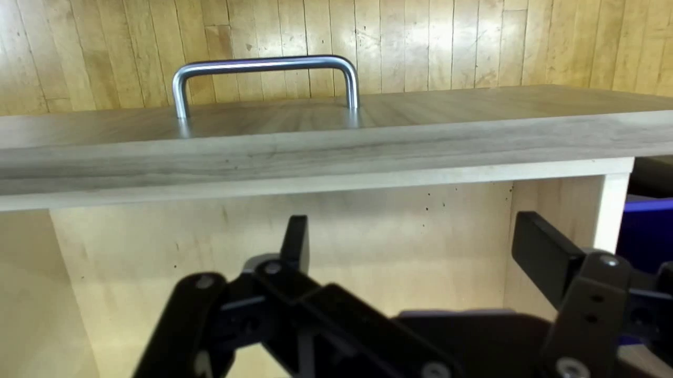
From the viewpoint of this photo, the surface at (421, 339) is 76 millimetres away.
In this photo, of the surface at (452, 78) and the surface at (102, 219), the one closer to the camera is the surface at (102, 219).
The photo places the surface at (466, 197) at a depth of 287 millimetres.
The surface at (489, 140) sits 168 millimetres from the camera.
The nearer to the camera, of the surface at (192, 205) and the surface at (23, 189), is the surface at (23, 189).
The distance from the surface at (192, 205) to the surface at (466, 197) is 202 millimetres.
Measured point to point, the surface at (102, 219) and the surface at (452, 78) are 852 millimetres apart.
